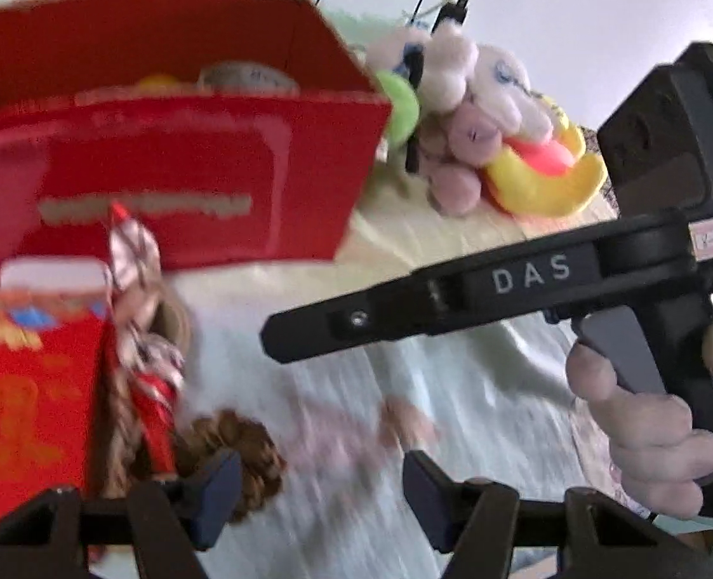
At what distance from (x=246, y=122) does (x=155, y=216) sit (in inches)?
2.91

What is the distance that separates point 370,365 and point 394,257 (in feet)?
0.31

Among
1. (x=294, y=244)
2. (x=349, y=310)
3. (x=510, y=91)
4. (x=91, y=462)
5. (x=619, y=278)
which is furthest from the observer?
(x=510, y=91)

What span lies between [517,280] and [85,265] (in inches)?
8.93

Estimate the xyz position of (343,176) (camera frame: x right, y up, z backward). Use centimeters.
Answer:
(-0.7, 6.6, -27.0)

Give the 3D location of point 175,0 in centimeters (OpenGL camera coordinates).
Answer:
(-13.6, 23.2, -30.2)

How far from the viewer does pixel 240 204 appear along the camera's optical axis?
0.850 feet

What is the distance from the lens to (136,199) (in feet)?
0.75

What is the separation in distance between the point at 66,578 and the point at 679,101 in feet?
0.68

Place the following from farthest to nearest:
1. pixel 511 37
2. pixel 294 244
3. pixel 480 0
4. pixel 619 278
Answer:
1. pixel 511 37
2. pixel 480 0
3. pixel 294 244
4. pixel 619 278

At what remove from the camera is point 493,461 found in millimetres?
267

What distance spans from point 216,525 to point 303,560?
12.3 cm

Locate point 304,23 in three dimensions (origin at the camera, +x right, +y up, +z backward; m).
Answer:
(-0.039, 0.219, -0.340)

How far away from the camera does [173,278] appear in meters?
0.28

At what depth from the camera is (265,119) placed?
220 millimetres

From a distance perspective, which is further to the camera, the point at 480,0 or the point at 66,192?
the point at 480,0

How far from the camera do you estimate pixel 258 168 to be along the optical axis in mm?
244

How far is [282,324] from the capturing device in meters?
0.16

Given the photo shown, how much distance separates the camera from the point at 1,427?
154 mm

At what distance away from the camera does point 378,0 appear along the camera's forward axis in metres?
0.71

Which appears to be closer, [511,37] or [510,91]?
[510,91]

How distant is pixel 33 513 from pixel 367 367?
228mm
